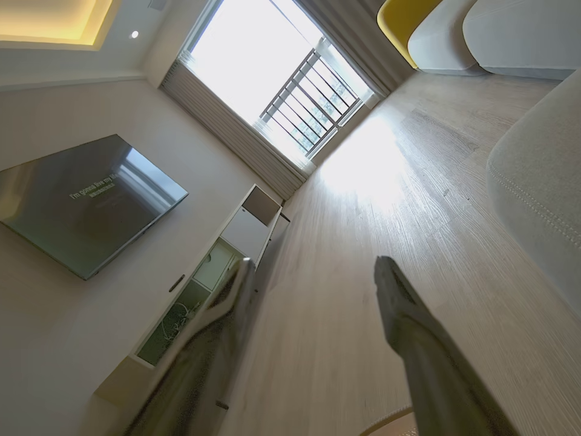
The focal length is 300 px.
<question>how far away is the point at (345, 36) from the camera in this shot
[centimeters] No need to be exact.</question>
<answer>282 centimeters.</answer>
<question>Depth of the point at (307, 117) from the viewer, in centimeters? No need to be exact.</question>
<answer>333 centimeters.</answer>
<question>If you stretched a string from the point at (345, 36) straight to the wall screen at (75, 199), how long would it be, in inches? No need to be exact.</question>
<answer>103 inches.</answer>
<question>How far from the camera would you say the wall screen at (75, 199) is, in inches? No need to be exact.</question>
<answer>67 inches.</answer>
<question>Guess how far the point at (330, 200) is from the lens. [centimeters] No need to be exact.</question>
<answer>216 centimeters.</answer>
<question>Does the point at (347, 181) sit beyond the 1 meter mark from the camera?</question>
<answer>Yep.</answer>
